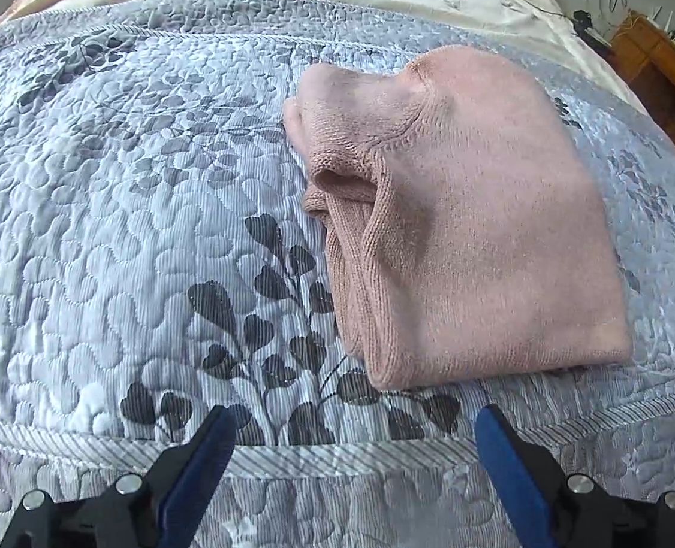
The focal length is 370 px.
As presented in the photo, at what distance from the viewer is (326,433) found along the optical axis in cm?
19.0

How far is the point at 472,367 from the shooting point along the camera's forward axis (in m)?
0.193

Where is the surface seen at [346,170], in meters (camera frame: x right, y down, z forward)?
(0.005, -0.063, 0.217)

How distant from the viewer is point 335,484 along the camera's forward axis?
0.177 m

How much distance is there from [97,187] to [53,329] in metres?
0.104

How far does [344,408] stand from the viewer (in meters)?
0.199

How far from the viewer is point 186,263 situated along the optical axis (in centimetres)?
21.2

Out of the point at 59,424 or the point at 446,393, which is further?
the point at 446,393

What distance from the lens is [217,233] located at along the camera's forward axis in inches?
8.95

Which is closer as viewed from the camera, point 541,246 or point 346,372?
point 346,372

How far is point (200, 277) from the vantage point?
21.0 centimetres

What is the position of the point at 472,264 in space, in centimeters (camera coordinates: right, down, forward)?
(8.7, -0.7, 22.6)

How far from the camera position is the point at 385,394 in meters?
0.205

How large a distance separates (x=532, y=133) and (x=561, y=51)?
2.051ft

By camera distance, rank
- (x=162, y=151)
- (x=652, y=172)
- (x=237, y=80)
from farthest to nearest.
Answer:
(x=652, y=172)
(x=237, y=80)
(x=162, y=151)

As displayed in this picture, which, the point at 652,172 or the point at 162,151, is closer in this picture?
the point at 162,151

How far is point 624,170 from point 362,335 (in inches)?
17.51

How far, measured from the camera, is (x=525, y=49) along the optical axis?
0.536 metres

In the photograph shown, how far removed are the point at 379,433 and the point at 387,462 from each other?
0.68 inches

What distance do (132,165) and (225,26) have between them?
0.996ft

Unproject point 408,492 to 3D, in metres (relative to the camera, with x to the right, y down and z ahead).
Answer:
(0.040, 0.123, 0.180)

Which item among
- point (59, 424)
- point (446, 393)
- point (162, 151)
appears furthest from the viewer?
point (162, 151)

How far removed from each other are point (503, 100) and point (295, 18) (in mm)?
346
